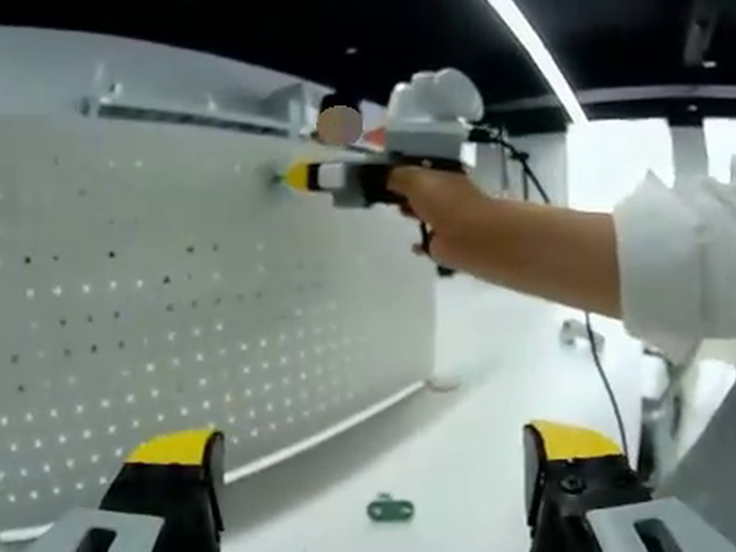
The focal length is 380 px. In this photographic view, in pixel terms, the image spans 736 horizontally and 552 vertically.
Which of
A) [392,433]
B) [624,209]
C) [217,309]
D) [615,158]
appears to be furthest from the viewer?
[615,158]

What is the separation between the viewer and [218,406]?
0.355 m

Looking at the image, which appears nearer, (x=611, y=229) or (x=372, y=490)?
(x=611, y=229)

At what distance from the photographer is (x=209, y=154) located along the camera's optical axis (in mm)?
329

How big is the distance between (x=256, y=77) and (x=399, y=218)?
319.3 centimetres

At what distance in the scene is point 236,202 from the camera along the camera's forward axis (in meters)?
0.357

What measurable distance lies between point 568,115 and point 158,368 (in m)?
5.705

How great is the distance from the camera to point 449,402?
0.567 m

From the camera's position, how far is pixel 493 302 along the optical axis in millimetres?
1330

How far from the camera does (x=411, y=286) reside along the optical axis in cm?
59.8

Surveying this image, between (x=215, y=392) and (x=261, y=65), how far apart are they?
3.508 meters

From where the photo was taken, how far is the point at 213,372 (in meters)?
0.349

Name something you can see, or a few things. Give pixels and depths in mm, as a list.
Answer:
- white perforated mounting plate (131, 299): 284 mm
- white table (488, 461): 396 mm

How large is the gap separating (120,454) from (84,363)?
9.5 cm

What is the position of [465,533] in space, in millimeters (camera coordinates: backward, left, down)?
(-282, -88, 237)

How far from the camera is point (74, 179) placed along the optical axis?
0.767 ft

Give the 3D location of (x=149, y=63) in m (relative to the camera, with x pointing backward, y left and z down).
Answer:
(-2.233, 1.697, -1.608)

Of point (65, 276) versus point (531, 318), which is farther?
point (531, 318)
